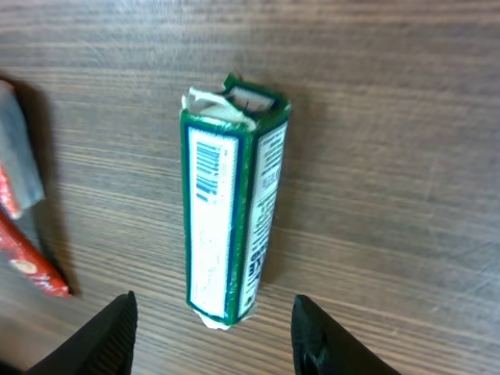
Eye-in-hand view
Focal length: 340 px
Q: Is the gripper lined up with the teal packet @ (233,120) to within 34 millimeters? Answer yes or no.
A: No
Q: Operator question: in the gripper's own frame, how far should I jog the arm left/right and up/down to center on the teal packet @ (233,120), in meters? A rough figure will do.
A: right by 0.01 and up by 0.05
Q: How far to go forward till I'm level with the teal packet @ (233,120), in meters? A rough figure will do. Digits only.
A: 0.03
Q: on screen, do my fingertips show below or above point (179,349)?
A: Above
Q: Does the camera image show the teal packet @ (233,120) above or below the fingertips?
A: Above
